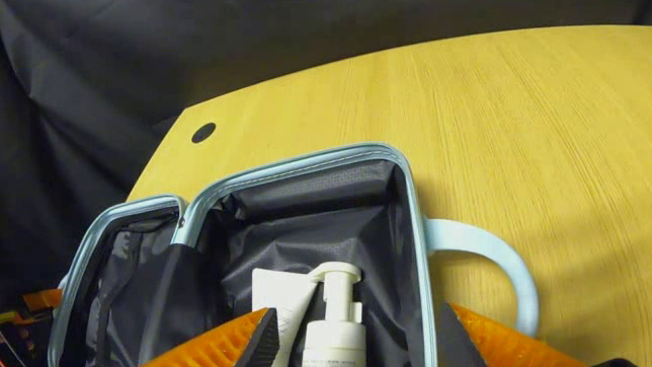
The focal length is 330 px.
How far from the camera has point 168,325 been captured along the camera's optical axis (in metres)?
0.230

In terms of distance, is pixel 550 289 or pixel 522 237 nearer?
pixel 550 289

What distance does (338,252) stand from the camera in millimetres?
285

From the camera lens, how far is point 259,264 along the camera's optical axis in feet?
1.021

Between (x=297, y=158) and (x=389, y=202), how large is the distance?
3.91 inches

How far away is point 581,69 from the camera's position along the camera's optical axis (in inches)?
13.20

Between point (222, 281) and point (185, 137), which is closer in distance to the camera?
point (222, 281)

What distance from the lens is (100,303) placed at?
324mm

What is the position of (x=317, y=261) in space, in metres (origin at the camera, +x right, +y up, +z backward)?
(-0.009, -0.080, -0.288)

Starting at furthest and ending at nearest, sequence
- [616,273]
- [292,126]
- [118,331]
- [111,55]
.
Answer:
[111,55] → [292,126] → [118,331] → [616,273]

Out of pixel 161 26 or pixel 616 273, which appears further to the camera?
pixel 161 26

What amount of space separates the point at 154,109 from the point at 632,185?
2.963 ft

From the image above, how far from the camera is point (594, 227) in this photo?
209 millimetres

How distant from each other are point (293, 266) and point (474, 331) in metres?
0.207

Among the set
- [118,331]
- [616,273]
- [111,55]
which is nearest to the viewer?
[616,273]

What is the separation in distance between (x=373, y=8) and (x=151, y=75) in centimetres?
50.2

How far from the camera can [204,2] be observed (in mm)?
483

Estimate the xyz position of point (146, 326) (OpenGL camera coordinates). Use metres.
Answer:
(-0.161, -0.141, -0.226)

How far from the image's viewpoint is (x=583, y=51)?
0.357 metres

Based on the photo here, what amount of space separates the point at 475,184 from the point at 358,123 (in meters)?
0.195

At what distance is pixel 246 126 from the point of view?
55.2 centimetres

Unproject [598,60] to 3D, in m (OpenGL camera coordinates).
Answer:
(0.417, 0.221, -0.332)

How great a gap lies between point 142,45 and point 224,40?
201mm
